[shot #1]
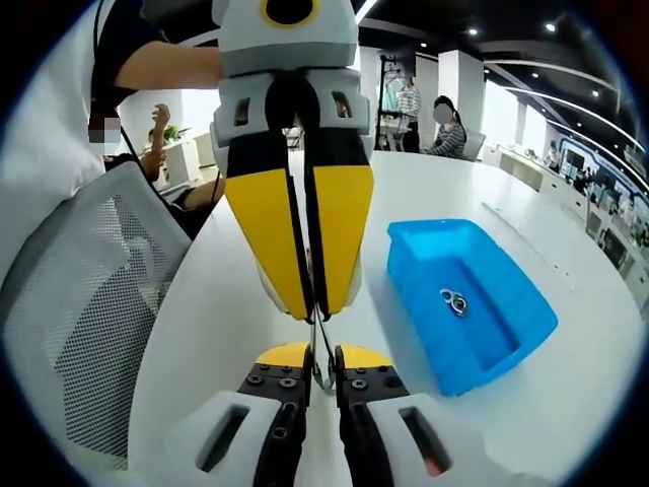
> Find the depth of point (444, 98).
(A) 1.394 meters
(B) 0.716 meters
A
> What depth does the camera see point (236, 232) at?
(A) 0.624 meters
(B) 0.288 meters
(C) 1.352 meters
B
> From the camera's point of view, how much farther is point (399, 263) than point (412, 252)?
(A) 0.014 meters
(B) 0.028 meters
B
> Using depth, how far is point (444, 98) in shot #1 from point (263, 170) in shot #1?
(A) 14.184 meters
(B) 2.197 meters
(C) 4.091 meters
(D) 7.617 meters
B
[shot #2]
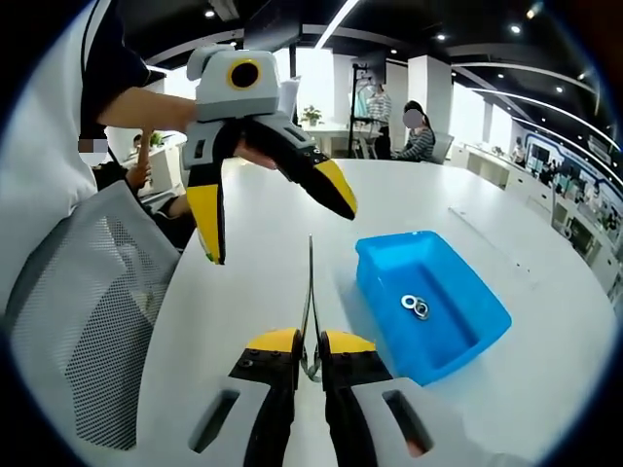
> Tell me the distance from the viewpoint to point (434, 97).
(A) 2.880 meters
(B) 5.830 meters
A
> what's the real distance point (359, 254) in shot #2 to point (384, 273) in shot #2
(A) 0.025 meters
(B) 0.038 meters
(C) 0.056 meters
C
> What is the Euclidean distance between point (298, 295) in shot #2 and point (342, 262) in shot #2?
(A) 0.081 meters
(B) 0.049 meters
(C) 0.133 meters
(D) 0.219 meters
A
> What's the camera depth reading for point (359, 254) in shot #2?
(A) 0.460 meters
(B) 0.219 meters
B
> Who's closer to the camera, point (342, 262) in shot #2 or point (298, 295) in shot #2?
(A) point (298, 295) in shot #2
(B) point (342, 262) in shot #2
A
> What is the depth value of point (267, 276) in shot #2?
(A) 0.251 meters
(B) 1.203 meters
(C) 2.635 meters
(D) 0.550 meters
A
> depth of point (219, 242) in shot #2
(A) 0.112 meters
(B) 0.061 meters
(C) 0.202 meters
A
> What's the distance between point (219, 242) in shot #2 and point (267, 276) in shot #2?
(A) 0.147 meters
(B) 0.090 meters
A
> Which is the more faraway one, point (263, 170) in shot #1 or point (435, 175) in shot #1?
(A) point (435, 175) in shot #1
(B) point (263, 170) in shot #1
A
